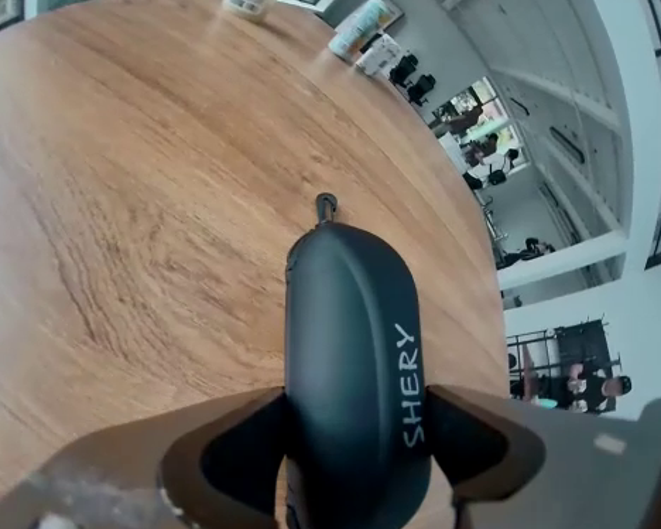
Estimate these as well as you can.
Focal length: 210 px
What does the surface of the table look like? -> It has a brown wood grain with darker streaks and swirls.
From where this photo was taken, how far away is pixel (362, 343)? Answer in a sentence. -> Pixel (362, 343) sits about 9.1 cm away.
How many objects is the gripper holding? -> Just one
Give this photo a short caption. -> Gripper holding a dark case over a wooden table
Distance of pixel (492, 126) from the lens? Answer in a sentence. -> I'd estimate 326.2 cm.
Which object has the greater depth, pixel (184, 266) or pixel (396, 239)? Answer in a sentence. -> My answer is pixel (396, 239).
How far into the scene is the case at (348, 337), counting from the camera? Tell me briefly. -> Approximately 9.3 cm.
